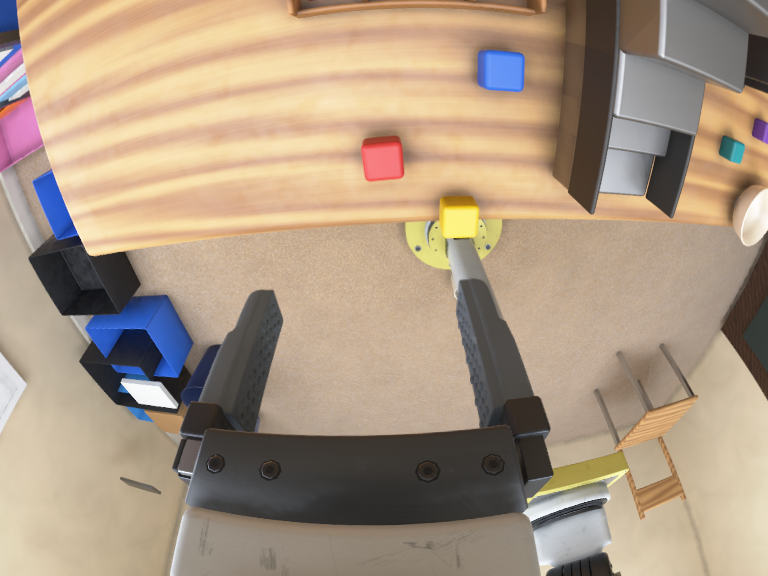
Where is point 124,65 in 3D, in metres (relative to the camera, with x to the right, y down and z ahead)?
(-0.310, -0.265, 0.265)

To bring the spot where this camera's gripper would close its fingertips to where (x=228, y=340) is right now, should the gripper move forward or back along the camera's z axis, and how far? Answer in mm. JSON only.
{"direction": "back", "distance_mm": 26}

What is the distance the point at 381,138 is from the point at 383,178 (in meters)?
0.044

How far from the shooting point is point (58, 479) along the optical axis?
3.559 ft

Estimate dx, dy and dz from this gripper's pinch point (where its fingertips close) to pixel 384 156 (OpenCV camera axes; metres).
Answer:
(0.007, -0.137, 0.198)

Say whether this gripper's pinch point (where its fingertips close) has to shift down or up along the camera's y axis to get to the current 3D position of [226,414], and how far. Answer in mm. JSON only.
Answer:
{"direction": "down", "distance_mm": 30}

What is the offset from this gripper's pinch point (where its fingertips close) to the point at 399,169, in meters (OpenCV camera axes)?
(0.023, -0.126, 0.207)

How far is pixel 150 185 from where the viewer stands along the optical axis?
368 millimetres

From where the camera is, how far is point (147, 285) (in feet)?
4.641

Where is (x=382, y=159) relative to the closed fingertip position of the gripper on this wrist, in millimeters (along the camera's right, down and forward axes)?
(5, -134, 200)

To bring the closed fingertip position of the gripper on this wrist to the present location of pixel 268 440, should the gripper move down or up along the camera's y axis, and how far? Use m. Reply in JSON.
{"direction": "down", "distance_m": 0.028}

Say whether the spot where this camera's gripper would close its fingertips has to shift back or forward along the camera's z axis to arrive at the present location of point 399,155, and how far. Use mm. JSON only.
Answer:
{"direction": "forward", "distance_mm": 198}

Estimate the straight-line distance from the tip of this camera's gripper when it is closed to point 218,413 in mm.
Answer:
68

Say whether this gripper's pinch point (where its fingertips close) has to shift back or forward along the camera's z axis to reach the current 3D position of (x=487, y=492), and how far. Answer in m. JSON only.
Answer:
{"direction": "back", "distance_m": 0.076}

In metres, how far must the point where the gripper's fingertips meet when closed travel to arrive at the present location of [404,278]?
1.280

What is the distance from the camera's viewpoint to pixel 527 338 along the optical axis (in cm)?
165.0

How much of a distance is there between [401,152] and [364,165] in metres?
0.040

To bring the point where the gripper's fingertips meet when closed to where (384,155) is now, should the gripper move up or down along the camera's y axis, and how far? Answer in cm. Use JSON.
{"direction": "up", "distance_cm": 13.8}

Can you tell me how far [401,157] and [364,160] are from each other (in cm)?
3.8

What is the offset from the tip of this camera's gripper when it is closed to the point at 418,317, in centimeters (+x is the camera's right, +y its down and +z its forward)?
(16.3, 12.8, 141.4)
